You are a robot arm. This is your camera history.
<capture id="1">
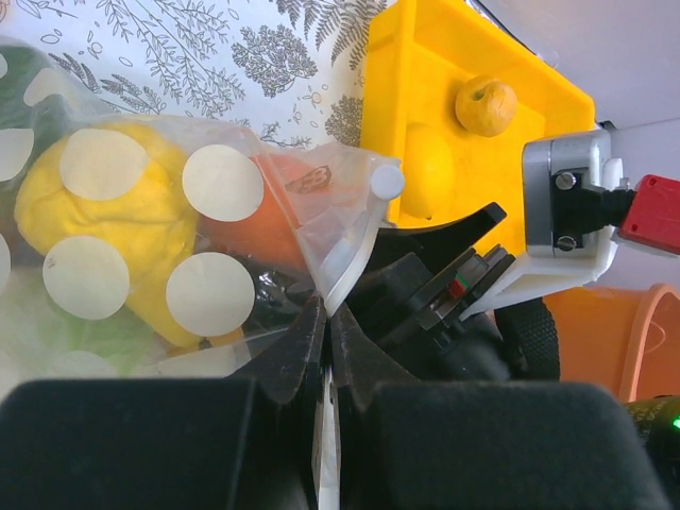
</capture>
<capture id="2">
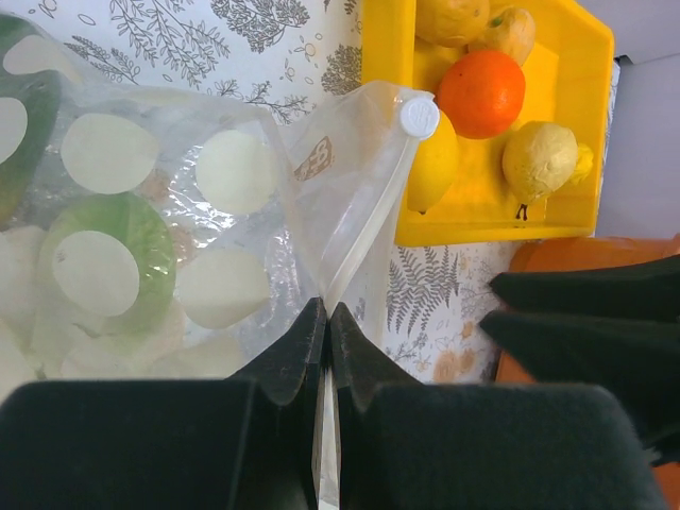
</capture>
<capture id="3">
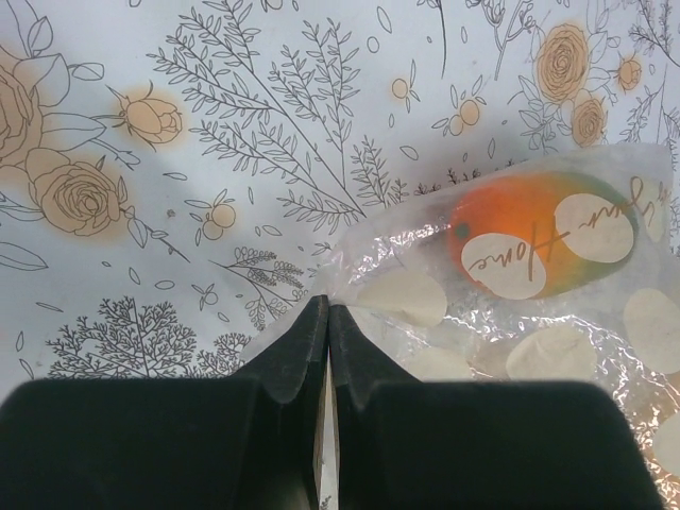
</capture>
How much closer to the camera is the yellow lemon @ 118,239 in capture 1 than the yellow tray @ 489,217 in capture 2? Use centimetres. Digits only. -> 32.3
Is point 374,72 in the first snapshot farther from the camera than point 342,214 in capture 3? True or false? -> True.
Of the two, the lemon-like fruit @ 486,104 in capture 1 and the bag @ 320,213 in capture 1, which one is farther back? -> lemon-like fruit
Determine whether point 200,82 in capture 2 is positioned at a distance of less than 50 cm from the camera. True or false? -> True.
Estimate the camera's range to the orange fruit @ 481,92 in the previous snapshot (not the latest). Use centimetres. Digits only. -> 35.9
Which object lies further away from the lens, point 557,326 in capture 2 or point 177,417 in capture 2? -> point 557,326 in capture 2
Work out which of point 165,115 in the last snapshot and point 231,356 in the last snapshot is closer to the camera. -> point 165,115 in the last snapshot
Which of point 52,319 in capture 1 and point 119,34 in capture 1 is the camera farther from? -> point 119,34 in capture 1
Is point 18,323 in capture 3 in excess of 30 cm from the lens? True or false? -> False.
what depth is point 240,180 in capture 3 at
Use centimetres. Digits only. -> 17.2
